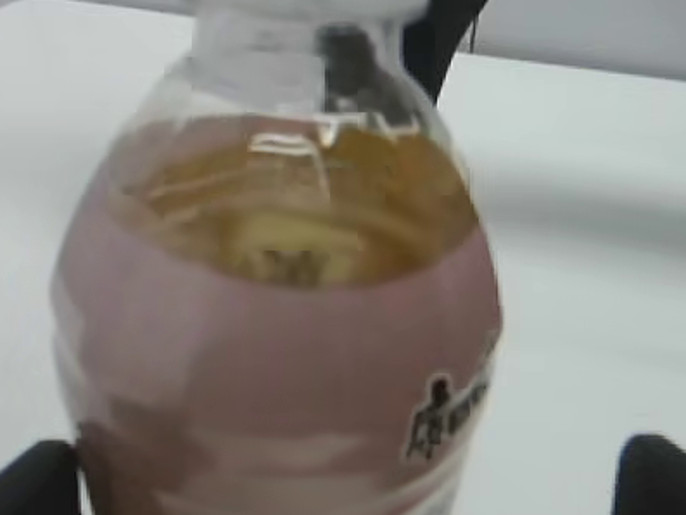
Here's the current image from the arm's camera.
point column 19, row 89 or point column 673, row 375 nearer to camera
Answer: Point column 673, row 375
Less than 20cm from the camera: is that where point column 9, row 94 is? Yes or no?
Answer: No
Tell which is farther away: point column 52, row 375 or point column 671, row 140.
Answer: Point column 671, row 140
please estimate depth for point column 519, row 405
Answer: 32.5cm
How far into the scene is point column 622, row 408, counting from the camera?
Answer: 32.7cm
Please compute the straight-line distance between point column 9, row 94 and point column 622, row 408.
Answer: 42.6cm
Compute the norm of the vector from point column 52, row 375 to point column 19, row 89.
Answer: 29.7cm
